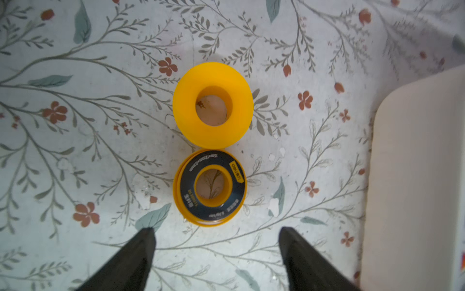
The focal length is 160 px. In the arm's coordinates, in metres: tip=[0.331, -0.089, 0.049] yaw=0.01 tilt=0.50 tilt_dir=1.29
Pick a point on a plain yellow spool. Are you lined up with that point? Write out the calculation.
Plain yellow spool: at (239, 106)
Spot straight below the gripper: (216, 217)
Gap right in the image ~ 0.017 m
Gap up in the image ~ 0.078 m
Image right, in the arm's axes = (cos(yaw), sin(yaw)) = (cos(0.01), sin(0.01)) = (1.000, 0.010)
Image up, in the arm's axes = (-sin(yaw), cos(yaw)) = (-0.010, 1.000)
Move = gap right * image right + gap up * image up = 0.017 * (1.000, 0.010) + 0.078 * (-0.010, 1.000) = (0.016, 0.078) m
Goal = tip + move = (0.331, -0.089) + (0.016, 0.078) = (0.347, -0.011) m
Length of the move = sqrt(0.016**2 + 0.078**2) = 0.080 m
Lined up (within 0.02 m)? 0.080 >= 0.02, so no
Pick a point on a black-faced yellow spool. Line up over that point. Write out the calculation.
Black-faced yellow spool: at (236, 186)
Spot straight below the gripper: (216, 217)
Gap right in the image ~ 0.016 m
Gap up in the image ~ 0.021 m
Image right, in the arm's axes = (cos(yaw), sin(yaw)) = (cos(0.01), sin(0.01)) = (1.000, 0.010)
Image up, in the arm's axes = (-sin(yaw), cos(yaw)) = (-0.010, 1.000)
Move = gap right * image right + gap up * image up = 0.016 * (1.000, 0.010) + 0.021 * (-0.010, 1.000) = (0.016, 0.021) m
Goal = tip + move = (0.331, -0.089) + (0.016, 0.021) = (0.347, -0.068) m
Length of the move = sqrt(0.016**2 + 0.021**2) = 0.026 m
Already lined up (within 0.02 m)? 0.026 >= 0.02, so no
